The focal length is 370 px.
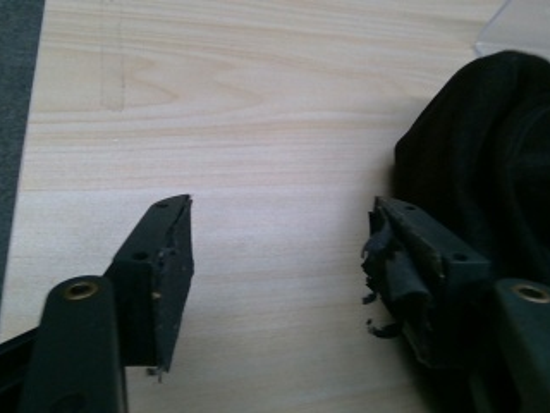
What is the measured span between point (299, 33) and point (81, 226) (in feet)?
0.53

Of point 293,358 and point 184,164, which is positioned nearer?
point 293,358

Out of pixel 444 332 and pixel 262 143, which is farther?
pixel 262 143

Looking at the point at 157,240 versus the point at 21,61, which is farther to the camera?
the point at 21,61

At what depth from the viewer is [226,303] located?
5.11 inches

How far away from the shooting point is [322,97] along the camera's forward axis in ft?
0.64

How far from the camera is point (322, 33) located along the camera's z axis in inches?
8.70

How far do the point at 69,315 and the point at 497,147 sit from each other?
0.14m

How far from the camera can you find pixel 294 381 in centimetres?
12.3

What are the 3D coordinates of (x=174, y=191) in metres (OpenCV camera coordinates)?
(-0.040, -0.006, 0.146)

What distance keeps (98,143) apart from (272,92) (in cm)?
8.7

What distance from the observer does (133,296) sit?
71 mm

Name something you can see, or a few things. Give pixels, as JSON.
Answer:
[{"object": "cap", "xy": [528, 164]}]

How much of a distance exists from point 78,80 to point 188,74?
0.05 metres

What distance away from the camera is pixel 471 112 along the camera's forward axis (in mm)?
142

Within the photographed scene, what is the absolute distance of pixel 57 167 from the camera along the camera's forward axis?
0.14 m

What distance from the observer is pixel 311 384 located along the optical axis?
124mm

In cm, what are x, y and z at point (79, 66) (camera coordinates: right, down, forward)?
(-8.9, -6.4, 16.4)
